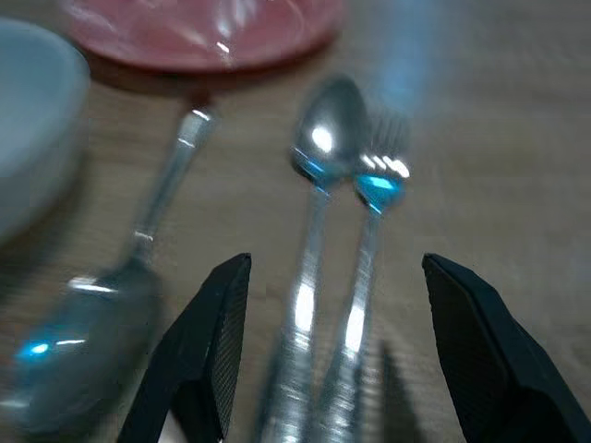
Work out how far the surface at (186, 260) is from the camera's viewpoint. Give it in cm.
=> 14.6 centimetres
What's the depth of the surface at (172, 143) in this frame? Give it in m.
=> 0.191 metres
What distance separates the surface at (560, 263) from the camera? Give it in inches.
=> 5.9 inches
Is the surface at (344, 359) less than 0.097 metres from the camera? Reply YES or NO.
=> NO
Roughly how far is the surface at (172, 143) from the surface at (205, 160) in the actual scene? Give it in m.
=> 0.023 metres
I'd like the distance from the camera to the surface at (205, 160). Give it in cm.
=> 18.3 centimetres
